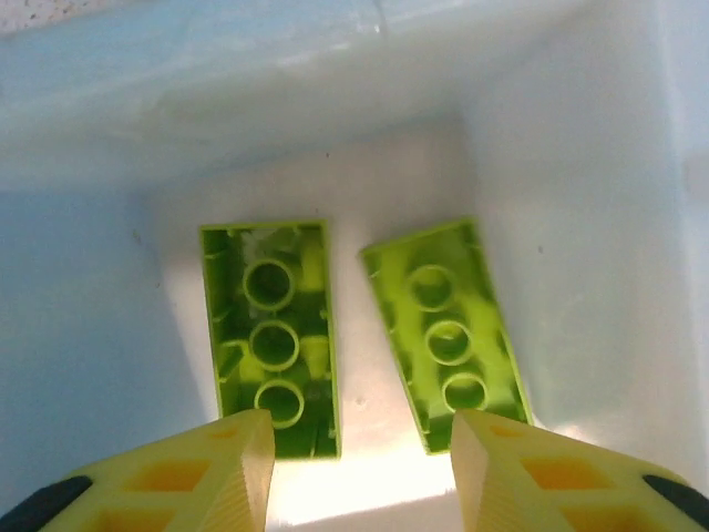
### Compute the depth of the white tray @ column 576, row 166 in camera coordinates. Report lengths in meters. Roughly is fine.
0.13 meters from the camera.

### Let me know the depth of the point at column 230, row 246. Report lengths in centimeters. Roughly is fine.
11 centimeters or so.

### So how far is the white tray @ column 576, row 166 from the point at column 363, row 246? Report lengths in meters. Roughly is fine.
My estimate is 0.07 meters.

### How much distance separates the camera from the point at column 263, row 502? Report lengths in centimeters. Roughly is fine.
Somewhere near 8 centimeters.

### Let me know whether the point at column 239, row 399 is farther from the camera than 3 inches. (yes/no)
yes

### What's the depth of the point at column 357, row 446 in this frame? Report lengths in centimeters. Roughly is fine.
I'd say 14 centimeters.

